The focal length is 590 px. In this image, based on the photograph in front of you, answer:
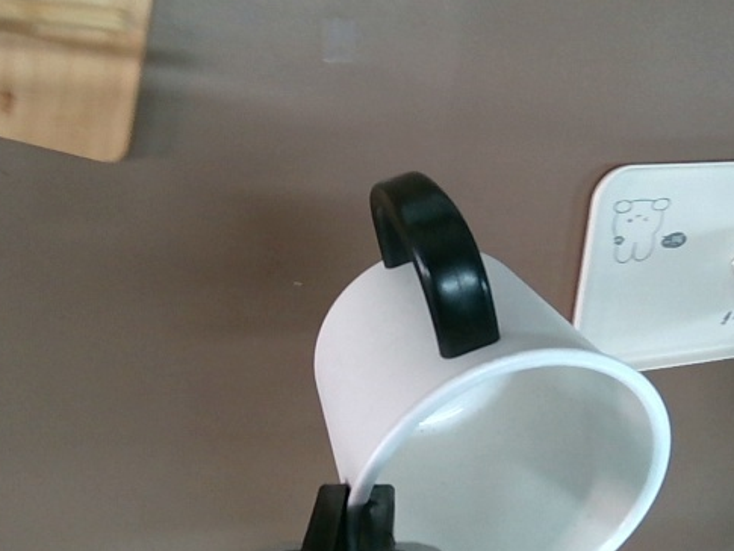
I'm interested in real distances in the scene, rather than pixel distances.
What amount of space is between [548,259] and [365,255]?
174mm

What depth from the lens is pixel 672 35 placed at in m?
0.483

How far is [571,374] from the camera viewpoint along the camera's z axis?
20.2 cm

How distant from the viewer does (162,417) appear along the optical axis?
1.688 ft

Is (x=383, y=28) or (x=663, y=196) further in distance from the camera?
(x=663, y=196)

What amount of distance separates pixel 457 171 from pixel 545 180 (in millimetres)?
83

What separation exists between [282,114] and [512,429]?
1.014 ft

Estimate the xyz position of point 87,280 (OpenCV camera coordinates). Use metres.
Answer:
(-0.215, 0.004, 0.458)

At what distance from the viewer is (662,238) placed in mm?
553

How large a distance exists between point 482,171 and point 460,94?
0.066 meters

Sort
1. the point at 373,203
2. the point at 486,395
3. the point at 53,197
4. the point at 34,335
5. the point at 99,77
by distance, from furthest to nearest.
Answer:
the point at 34,335 > the point at 53,197 > the point at 99,77 > the point at 486,395 > the point at 373,203

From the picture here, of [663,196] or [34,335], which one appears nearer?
[34,335]

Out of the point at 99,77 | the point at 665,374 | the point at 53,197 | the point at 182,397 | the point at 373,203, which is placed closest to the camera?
the point at 373,203

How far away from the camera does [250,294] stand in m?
0.490

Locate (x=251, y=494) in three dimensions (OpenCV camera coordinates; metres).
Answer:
(-0.111, 0.212, 0.565)

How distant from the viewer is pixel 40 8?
38.3cm

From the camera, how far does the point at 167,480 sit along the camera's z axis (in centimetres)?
53.9

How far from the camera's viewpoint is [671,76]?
19.53 inches

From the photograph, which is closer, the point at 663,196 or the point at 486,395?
the point at 486,395

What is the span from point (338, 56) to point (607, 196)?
26.9 cm

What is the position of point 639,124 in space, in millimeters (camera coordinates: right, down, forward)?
(239, -132, 507)

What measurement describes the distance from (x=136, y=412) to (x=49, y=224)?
6.81 inches

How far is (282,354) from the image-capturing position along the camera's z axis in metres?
0.516
